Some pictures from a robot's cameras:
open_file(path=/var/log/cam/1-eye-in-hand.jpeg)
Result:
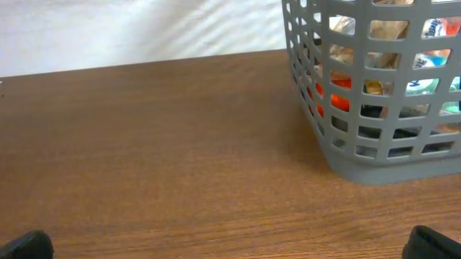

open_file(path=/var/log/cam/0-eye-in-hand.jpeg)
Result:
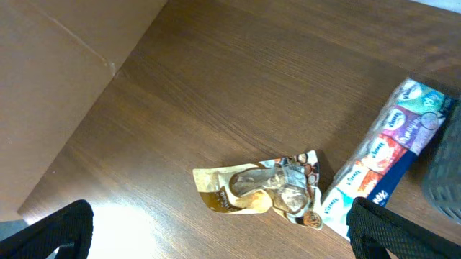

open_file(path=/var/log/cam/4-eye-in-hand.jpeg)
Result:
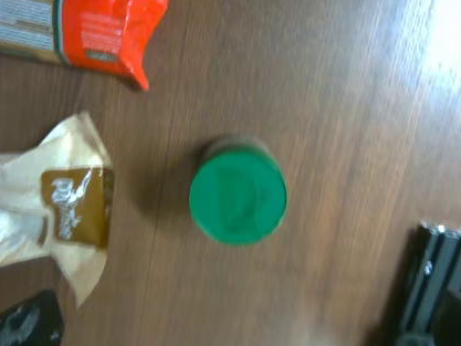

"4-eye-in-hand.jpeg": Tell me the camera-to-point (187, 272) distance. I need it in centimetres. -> 34.8 centimetres
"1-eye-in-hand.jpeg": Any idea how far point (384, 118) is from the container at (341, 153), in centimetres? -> 6.5 centimetres
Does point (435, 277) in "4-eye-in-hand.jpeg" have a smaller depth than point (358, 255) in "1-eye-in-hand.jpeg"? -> No
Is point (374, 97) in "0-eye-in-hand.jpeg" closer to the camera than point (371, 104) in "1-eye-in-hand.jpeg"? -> No
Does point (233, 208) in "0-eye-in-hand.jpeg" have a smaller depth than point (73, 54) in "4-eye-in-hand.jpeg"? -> No
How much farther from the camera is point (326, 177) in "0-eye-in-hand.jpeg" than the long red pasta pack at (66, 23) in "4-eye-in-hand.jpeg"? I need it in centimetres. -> 14.6 centimetres
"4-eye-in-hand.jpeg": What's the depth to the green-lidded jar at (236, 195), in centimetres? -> 24.1 centimetres
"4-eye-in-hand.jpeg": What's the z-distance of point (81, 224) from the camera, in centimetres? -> 28.9 centimetres
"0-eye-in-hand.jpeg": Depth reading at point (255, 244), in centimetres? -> 40.2 centimetres
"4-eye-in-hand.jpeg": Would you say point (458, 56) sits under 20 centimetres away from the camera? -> No
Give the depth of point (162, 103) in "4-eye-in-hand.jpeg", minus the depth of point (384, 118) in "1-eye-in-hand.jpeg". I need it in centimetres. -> 5.8 centimetres
